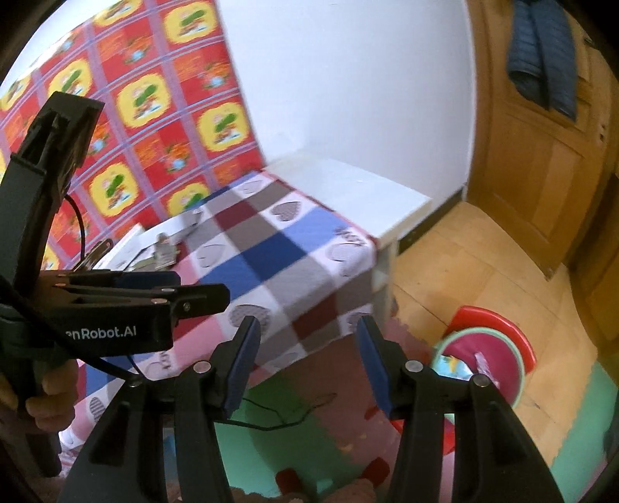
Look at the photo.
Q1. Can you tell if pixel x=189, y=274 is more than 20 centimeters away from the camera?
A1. yes

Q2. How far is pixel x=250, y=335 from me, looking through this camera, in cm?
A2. 9.7 centimeters

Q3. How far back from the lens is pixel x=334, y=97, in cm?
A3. 57.1 centimeters

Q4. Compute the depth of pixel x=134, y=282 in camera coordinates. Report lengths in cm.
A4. 14.0 centimeters

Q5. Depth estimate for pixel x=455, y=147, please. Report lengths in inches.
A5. 43.1 inches

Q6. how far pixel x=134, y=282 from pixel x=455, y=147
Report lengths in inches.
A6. 60.0 inches

